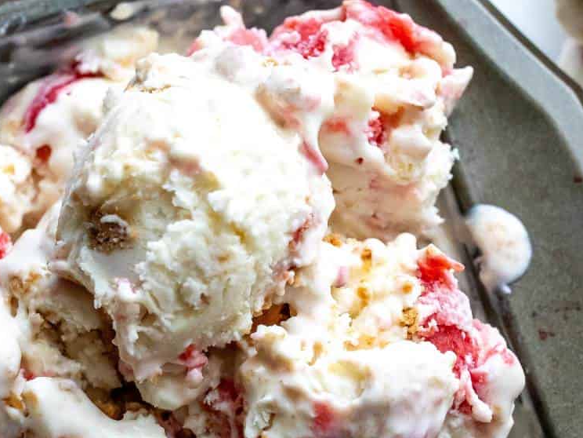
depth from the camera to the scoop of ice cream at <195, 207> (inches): 13.7
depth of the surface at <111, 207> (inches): 13.8
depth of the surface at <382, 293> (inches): 14.3
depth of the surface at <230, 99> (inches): 14.0
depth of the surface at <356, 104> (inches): 14.3
